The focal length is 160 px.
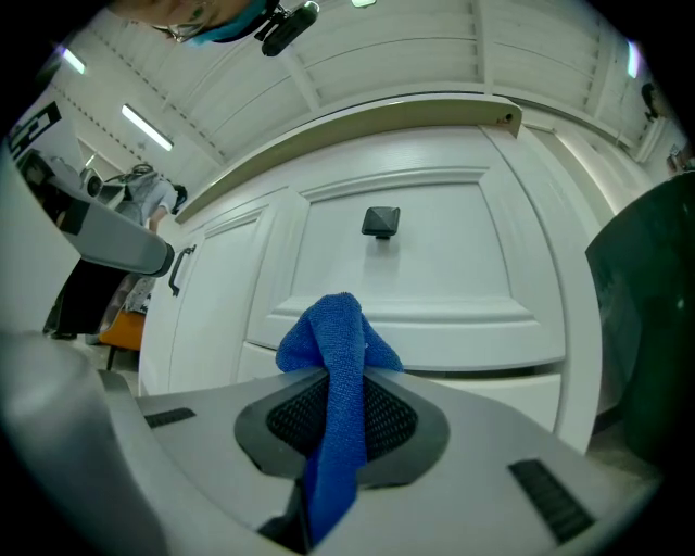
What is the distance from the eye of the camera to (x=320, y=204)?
18.8 centimetres

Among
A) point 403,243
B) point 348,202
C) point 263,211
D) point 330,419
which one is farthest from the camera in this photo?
point 263,211

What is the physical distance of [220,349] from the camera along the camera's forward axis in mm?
167

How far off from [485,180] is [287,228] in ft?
0.755

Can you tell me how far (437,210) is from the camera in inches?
5.38

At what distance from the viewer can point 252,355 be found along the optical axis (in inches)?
5.62

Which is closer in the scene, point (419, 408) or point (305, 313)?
point (419, 408)

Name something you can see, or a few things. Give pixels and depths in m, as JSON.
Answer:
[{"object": "cloth", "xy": [331, 337], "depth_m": 0.096}, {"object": "knob", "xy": [381, 222], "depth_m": 0.130}]

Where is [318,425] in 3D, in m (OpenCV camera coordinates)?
(-0.017, 0.083, 0.077)

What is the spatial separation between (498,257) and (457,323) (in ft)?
0.221

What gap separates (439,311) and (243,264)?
23.3cm

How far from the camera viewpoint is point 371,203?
0.164m

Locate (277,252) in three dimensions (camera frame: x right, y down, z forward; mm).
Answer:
(-82, -35, 179)

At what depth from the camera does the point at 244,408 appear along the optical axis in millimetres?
43

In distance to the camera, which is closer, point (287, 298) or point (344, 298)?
point (344, 298)

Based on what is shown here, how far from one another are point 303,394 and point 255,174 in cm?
42.0

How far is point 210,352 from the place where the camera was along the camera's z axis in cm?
17.5

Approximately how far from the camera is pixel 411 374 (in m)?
0.100
